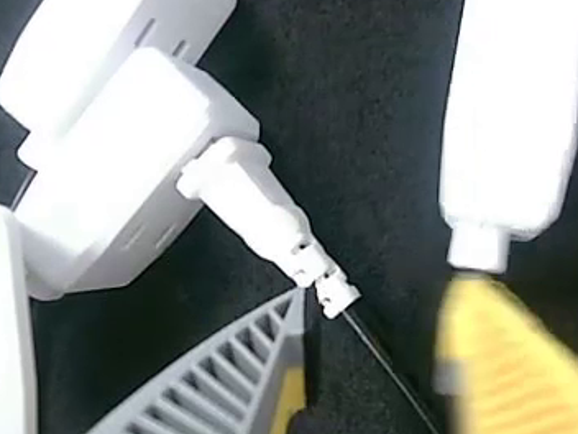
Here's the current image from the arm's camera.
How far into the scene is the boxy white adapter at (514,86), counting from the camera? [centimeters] 11.4 cm.
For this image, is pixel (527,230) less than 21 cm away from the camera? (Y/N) Y.
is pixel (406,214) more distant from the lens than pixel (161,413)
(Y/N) Y.
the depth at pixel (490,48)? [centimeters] 11.6 cm.
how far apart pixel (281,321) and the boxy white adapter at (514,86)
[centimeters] 5.1 cm.
